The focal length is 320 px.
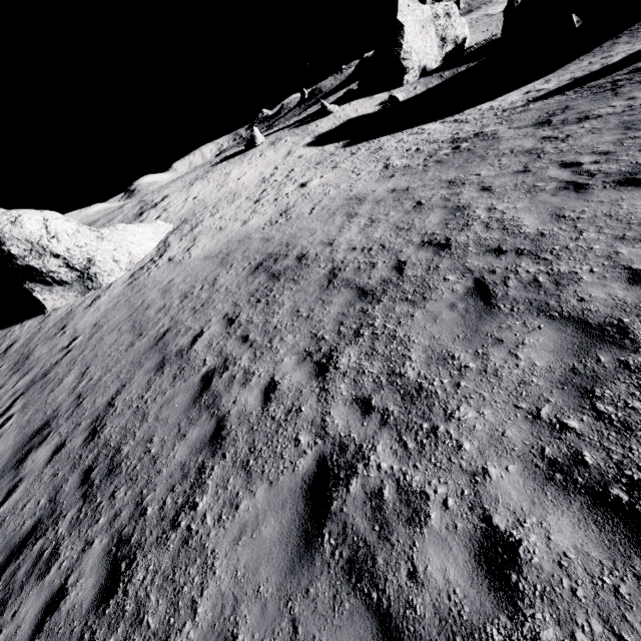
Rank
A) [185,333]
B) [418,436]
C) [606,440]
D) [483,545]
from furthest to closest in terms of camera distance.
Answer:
[185,333] → [418,436] → [606,440] → [483,545]

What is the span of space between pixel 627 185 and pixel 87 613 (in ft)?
36.5

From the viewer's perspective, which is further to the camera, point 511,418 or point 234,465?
point 234,465

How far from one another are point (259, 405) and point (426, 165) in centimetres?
1314

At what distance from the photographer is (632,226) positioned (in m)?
5.16

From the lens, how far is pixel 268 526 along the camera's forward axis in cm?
390

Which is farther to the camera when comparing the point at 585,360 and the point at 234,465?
the point at 234,465

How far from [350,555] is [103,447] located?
6.15 m

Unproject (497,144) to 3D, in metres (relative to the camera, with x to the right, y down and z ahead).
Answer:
(6.93, -6.89, 12.56)

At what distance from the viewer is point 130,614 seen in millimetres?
3840

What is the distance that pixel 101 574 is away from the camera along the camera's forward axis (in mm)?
4465

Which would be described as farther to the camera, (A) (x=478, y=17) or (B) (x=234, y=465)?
(A) (x=478, y=17)

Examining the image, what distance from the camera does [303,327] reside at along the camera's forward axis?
720 cm

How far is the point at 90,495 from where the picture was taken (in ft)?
19.3

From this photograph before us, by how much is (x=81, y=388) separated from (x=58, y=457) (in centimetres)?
298

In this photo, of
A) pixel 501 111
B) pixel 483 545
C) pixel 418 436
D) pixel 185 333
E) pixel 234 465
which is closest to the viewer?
pixel 483 545

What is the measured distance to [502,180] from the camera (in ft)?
29.9

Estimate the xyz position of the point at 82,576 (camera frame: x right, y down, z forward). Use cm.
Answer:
(-340, 366, 458)

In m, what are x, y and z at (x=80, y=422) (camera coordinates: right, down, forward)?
(-6.13, 2.60, 8.19)

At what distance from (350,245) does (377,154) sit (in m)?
14.2

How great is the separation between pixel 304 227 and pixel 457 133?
11.4 m

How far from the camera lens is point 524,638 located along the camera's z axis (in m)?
2.33

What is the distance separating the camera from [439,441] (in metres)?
3.79
